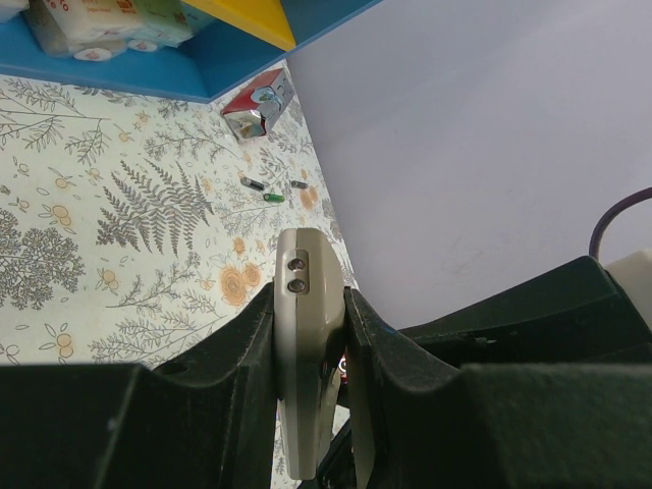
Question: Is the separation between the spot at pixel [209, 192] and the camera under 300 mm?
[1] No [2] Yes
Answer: 1

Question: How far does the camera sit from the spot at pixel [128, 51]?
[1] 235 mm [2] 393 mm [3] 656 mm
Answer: 2

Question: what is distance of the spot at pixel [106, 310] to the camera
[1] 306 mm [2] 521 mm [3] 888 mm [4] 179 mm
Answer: 1

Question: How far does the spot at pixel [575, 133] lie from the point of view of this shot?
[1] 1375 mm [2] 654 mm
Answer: 2

